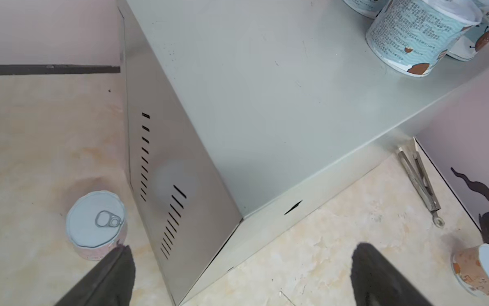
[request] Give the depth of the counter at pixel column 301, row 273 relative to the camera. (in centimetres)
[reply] Close to 51 cm.
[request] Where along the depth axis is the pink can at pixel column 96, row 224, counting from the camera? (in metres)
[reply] The camera is 0.39 m from the pink can at pixel column 96, row 224.
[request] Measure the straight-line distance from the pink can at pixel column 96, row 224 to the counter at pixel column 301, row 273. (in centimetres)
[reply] About 34 cm apart.
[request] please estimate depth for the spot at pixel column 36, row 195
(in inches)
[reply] 17 in.
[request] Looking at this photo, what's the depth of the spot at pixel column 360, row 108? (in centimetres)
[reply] About 22 cm.
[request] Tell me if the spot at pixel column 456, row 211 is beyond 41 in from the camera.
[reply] No.
